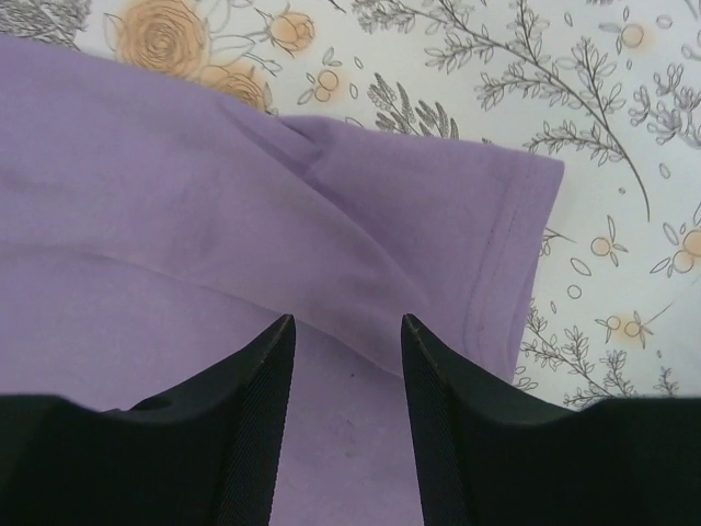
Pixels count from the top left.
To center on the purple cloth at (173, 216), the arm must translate left.
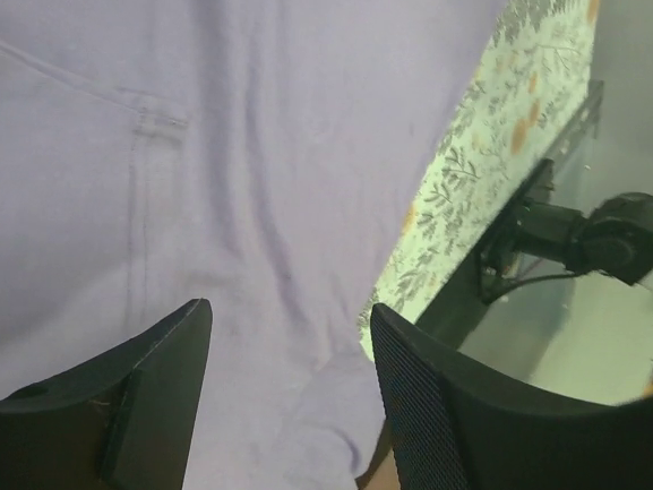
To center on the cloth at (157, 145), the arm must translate left.
